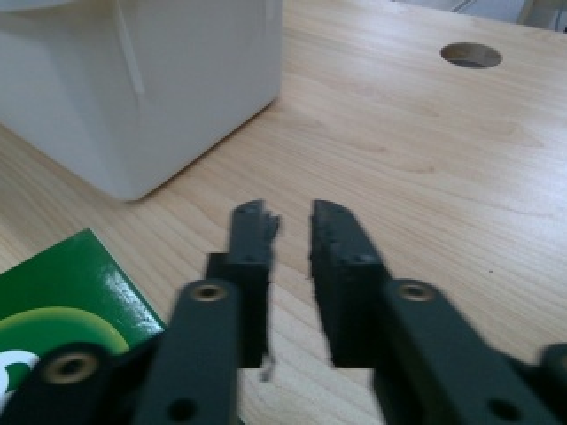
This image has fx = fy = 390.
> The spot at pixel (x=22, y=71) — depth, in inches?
7 in
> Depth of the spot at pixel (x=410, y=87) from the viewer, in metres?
0.31 m
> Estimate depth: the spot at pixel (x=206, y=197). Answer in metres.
0.23 m
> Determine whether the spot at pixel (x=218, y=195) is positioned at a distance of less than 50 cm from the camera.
yes
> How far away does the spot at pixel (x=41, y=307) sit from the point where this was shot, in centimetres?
10 cm
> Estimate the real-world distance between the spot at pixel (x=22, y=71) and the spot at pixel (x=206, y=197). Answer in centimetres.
11 cm
